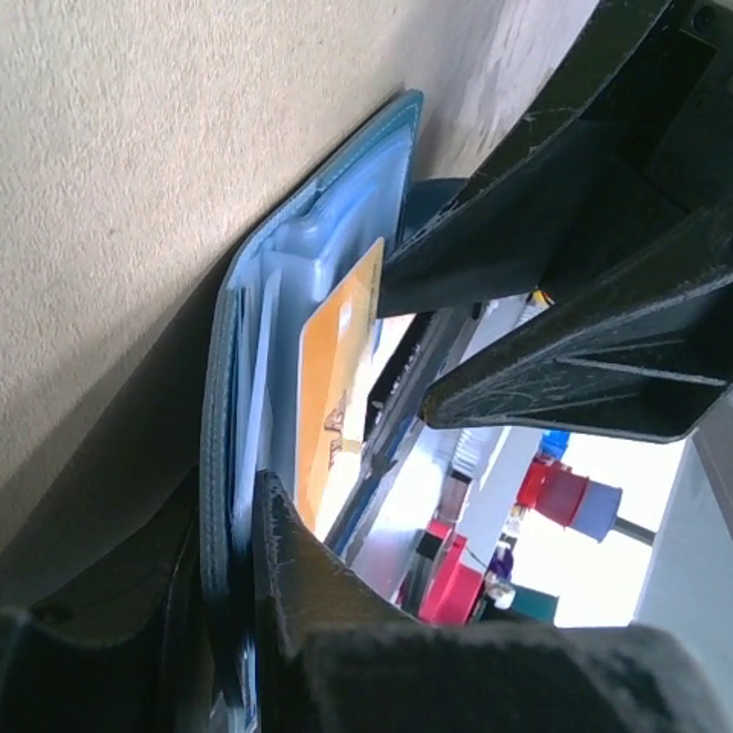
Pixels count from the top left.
Relative to the hand, does the orange-gold card fall on the left or right?
Horizontally, the orange-gold card is offset from the gripper to the right.
Could you estimate how far the orange-gold card is from the camera? A rough figure will do.
The z-distance from the camera to the orange-gold card is 16 cm.
